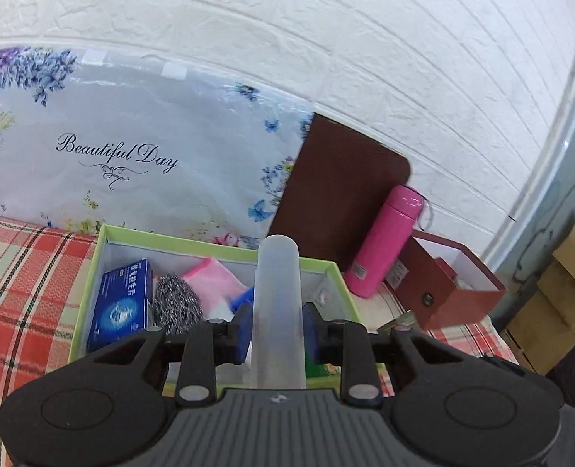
**For this image, is the open brown box @ (456, 287) less than 670 mm away from the camera?**
Yes.

**Guess how far the blue carton @ (122, 306) is from the lens. (Unit: mm)**
216

**Am I right that the lime-green box @ (101, 264) is closer to the camera than the long translucent plastic case @ (278, 287), or not?**
No.

**Please determine whether the pink cloth @ (216, 281) is closer to the camera than the brown board @ (340, 187).**
Yes.

**Estimate the camera's range to the steel scourer @ (176, 303). (Unit: mm)**
230

